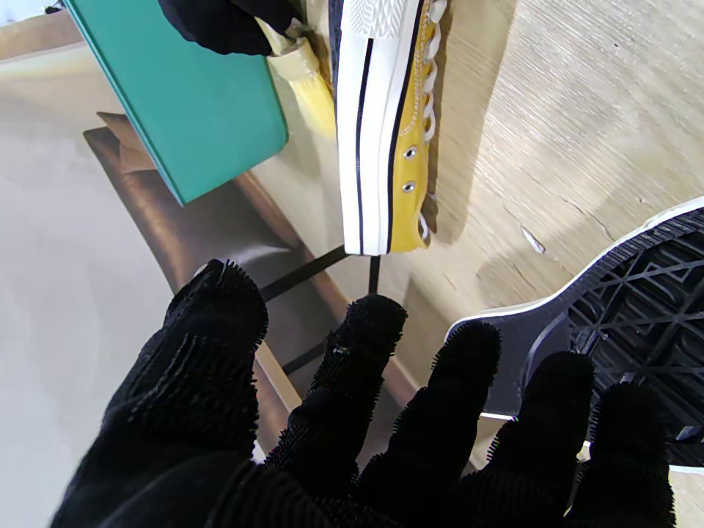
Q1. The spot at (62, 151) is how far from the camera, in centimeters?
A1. About 63.9 cm

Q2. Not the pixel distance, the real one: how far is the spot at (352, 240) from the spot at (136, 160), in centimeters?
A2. About 52.7 cm

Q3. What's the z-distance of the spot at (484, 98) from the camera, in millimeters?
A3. About 211 mm

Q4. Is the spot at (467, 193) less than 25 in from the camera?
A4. Yes

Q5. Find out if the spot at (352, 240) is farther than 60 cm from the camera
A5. No

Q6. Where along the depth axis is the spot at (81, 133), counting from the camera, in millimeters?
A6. About 659 mm

